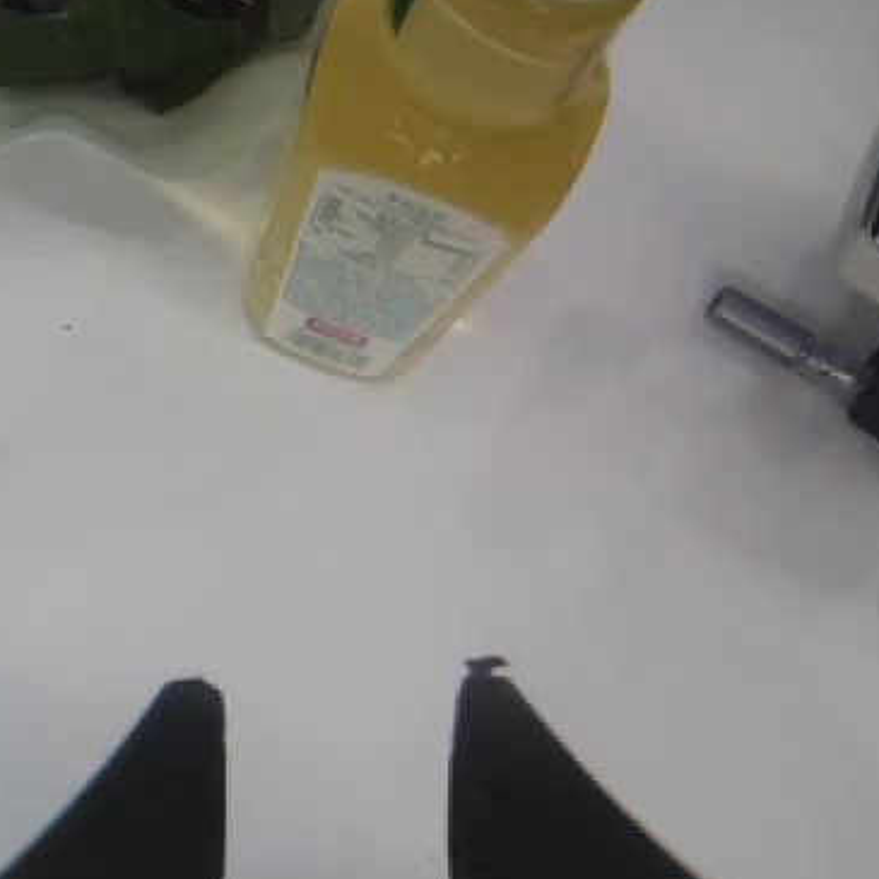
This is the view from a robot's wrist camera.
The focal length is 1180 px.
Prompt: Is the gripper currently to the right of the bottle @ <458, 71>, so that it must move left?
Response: no

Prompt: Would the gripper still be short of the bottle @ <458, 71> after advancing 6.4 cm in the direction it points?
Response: yes

